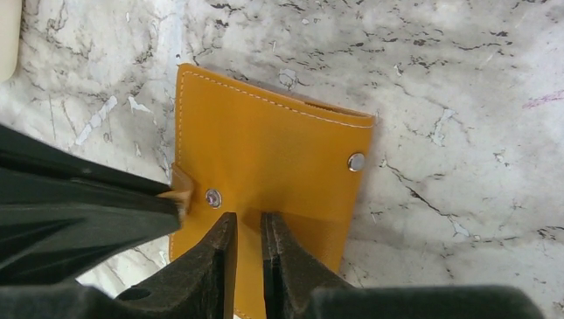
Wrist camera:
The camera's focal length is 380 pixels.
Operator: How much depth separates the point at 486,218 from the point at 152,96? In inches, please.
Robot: about 2.9 inches
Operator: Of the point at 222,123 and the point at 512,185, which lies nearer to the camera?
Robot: the point at 512,185
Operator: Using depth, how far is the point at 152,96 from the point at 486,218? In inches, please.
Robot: about 6.3 inches
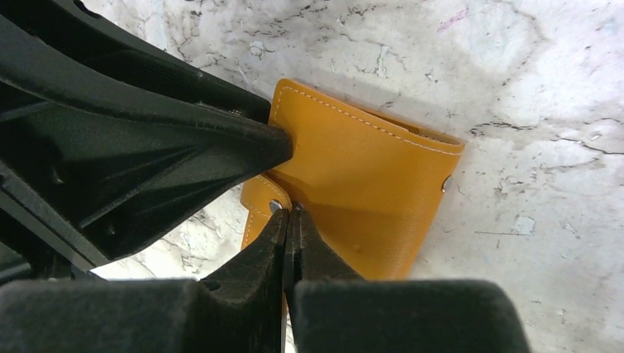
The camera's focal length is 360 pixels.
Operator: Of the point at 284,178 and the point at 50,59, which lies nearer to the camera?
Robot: the point at 50,59
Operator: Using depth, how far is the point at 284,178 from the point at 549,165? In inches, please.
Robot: about 3.9 inches
